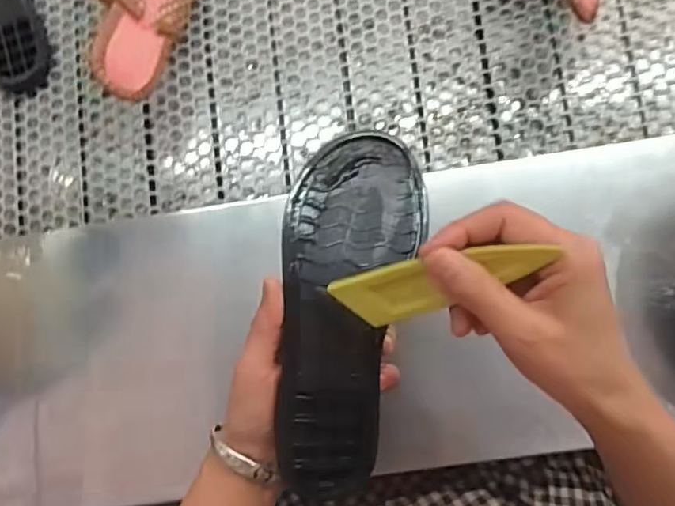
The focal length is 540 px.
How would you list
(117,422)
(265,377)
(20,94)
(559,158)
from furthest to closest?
(117,422) > (20,94) > (559,158) > (265,377)

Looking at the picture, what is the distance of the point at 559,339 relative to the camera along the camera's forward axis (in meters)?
0.256

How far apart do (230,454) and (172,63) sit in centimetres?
39.1

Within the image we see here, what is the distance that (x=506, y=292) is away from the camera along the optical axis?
26.5cm

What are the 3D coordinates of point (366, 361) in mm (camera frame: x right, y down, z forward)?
(19, 70, 335)

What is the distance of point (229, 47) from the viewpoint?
552 millimetres

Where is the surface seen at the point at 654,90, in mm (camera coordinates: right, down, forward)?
(295, -148, 512)

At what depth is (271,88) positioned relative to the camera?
541mm

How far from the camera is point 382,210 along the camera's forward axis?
0.358m

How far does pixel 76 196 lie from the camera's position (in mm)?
529

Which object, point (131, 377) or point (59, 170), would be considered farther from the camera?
point (131, 377)

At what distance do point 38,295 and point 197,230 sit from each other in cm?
25.3

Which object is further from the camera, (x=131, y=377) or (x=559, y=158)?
(x=131, y=377)

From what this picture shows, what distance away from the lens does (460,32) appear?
0.538 meters

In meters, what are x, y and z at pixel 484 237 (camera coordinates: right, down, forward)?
(0.075, -0.007, 0.273)

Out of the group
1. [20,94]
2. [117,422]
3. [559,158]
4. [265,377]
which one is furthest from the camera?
[117,422]

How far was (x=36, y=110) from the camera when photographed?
55.7 centimetres

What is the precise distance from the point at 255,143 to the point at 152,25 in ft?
0.435

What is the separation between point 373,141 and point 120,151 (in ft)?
0.942

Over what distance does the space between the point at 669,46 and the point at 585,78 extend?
3.23 inches

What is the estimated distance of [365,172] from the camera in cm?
36.4

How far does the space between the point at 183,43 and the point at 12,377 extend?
1.586 ft

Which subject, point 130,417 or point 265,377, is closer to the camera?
point 265,377
